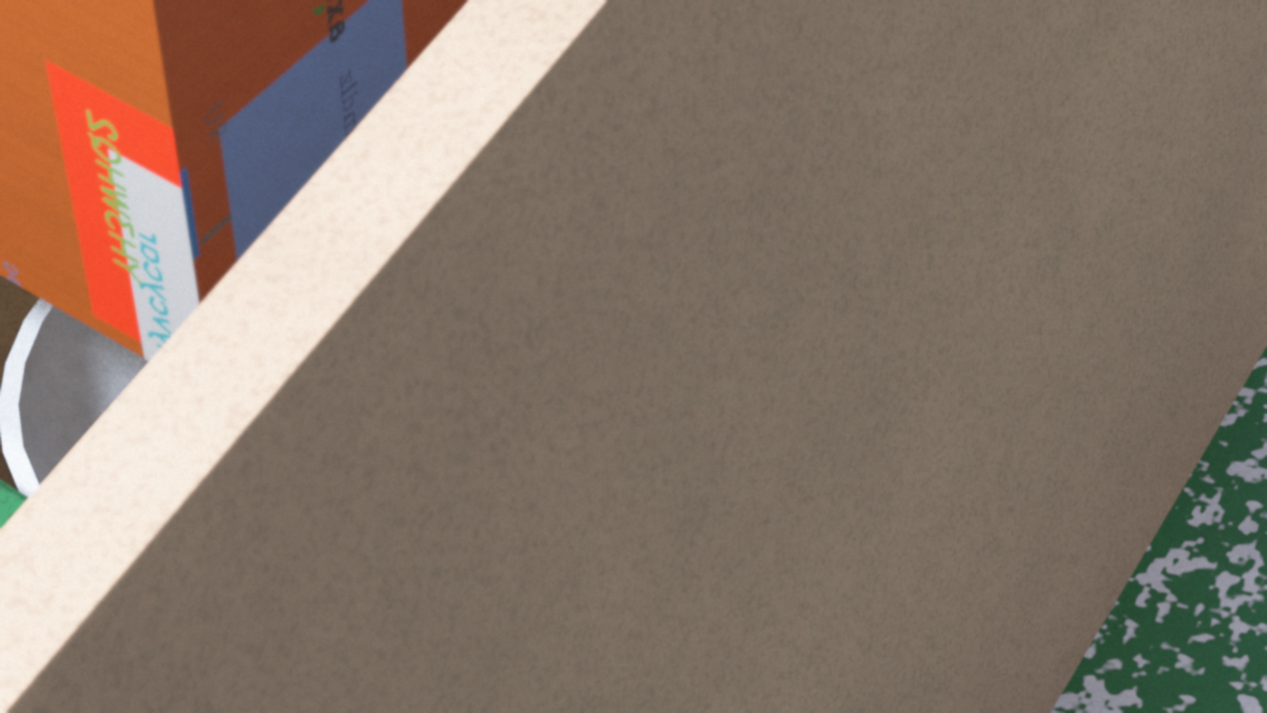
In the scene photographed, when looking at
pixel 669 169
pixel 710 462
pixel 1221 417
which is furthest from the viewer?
pixel 1221 417

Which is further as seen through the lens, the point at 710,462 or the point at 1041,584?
the point at 1041,584

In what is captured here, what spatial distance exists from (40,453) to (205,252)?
0.413ft

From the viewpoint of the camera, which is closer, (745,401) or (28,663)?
(28,663)

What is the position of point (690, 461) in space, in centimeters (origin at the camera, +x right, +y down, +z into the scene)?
(0.7, 1.3, 39.2)

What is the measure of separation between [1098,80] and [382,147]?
0.586 ft

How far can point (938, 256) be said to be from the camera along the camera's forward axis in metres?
0.44

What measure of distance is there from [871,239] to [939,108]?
0.02 metres

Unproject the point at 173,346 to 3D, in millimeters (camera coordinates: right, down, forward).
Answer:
(-44, -1, 312)

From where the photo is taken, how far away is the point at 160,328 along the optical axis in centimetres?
39.9

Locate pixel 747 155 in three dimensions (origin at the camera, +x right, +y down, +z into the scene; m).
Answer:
(0.013, -0.024, 0.382)

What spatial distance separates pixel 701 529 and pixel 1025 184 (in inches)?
3.66

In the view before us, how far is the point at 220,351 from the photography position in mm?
311

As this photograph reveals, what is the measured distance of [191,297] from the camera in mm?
390

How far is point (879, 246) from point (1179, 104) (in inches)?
4.31

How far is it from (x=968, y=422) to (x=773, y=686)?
0.06m

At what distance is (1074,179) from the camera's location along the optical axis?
48.3cm

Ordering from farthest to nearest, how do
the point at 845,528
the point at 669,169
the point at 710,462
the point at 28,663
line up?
the point at 845,528
the point at 710,462
the point at 669,169
the point at 28,663

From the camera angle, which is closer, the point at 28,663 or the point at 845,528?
the point at 28,663

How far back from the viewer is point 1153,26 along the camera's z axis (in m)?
0.49

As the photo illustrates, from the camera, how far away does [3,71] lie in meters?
0.38

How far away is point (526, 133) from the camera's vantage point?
0.33 meters

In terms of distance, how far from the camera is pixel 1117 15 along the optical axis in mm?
479
